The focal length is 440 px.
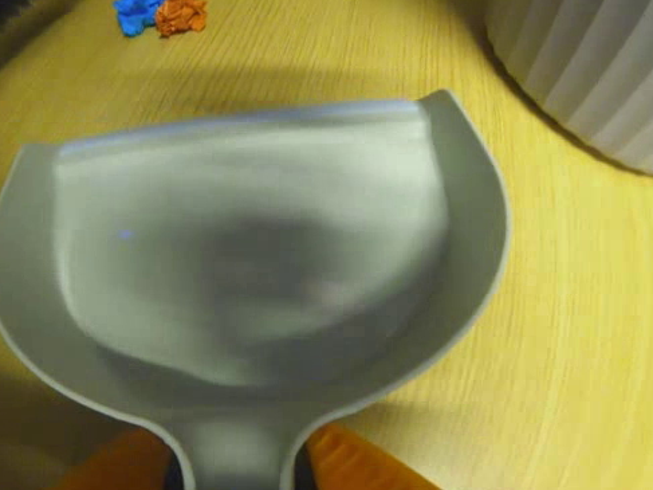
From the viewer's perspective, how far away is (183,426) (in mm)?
109

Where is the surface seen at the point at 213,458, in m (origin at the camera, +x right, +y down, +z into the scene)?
(-0.027, 0.066, 0.100)

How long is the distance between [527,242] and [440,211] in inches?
2.06

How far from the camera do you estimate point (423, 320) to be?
148 millimetres

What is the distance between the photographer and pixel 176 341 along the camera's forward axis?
0.15 m

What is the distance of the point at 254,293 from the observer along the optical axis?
157mm

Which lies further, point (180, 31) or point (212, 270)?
point (180, 31)

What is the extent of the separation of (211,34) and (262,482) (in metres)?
0.26

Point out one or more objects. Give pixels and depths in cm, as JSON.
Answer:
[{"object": "dustpan", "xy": [243, 240], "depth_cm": 16.4}]

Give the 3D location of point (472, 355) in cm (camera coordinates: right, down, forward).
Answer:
(6.1, 5.0, 16.3)

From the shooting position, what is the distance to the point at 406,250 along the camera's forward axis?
0.16 meters

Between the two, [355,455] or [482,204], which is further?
[482,204]

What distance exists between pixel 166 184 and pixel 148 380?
0.09 m

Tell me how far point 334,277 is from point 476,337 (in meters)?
0.07

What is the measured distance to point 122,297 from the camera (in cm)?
15.3

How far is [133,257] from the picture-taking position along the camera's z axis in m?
0.16

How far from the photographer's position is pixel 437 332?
13.3 cm

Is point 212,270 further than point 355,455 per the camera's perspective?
Yes
